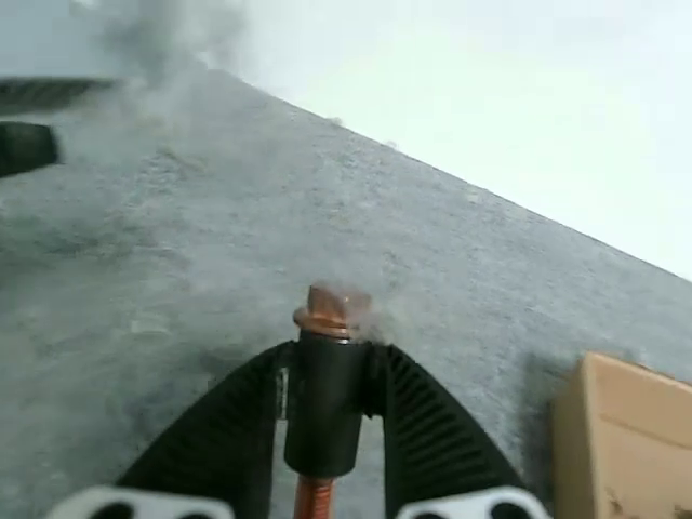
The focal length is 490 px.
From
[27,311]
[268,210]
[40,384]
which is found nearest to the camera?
[40,384]

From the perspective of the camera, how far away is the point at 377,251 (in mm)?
342

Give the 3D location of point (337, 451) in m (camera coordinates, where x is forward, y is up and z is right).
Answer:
(0.121, -0.047, -0.005)

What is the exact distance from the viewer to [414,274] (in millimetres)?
332

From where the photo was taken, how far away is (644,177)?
0.397 m

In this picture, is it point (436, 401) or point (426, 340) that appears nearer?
point (436, 401)

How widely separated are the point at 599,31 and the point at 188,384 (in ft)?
1.224

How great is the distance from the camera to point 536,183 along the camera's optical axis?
0.436 meters

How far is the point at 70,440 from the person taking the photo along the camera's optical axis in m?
0.193

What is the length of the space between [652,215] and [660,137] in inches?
2.56

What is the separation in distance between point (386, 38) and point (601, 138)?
0.203 m

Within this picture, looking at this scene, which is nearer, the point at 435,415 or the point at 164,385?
the point at 435,415

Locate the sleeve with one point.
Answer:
(321,407)

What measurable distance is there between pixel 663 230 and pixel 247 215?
0.339 metres

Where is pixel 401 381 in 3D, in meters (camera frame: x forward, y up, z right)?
(0.112, -0.028, 0.010)

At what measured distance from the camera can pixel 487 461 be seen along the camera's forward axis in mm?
85

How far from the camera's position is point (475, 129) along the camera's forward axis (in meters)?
0.438

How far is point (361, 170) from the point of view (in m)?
0.433
